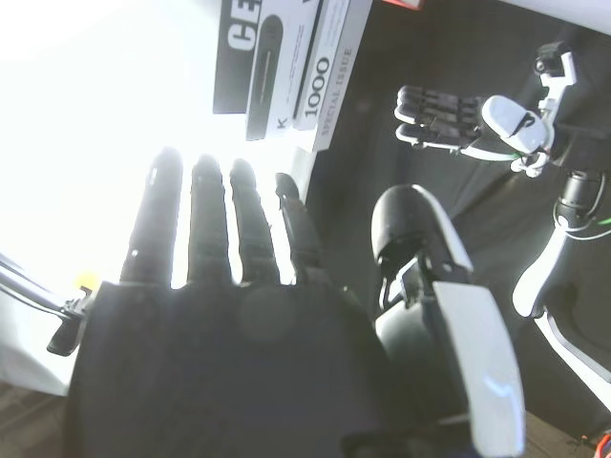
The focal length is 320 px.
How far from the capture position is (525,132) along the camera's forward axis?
46.0cm

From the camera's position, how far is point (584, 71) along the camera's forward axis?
78.7cm

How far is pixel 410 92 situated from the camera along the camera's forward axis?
48.0 centimetres

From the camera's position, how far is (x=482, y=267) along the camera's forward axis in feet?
3.622

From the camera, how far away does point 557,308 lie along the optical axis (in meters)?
0.626

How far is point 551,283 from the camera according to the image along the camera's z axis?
0.618 meters

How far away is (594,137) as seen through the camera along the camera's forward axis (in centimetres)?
49.1
